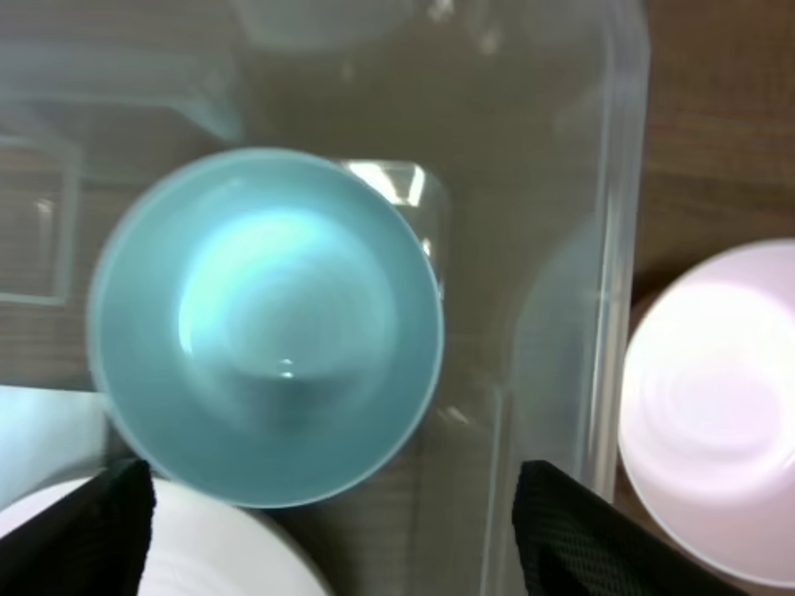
(1) If only the left half of the picture were blacked out, would the container at pixel x=0, y=113 be mostly blacked out too?
Solution: Yes.
(2) Which side of the image centre has room free of the light blue bowl at pixel x=265, y=320, left or right?
Solution: Right.
